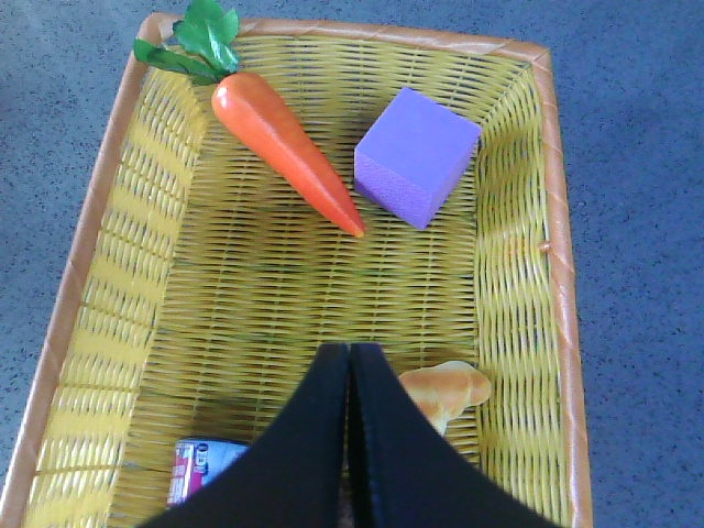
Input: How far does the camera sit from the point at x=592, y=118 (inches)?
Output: I'd say 17.4 inches.
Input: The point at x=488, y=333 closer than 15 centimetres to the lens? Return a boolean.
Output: False
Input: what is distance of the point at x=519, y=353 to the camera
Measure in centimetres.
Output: Approximately 33.1 centimetres.
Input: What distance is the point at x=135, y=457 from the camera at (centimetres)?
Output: Around 33.0 centimetres.
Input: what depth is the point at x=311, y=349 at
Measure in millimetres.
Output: 359 millimetres, roughly.
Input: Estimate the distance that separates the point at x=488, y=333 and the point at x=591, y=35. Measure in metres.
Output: Estimated: 0.291 metres.
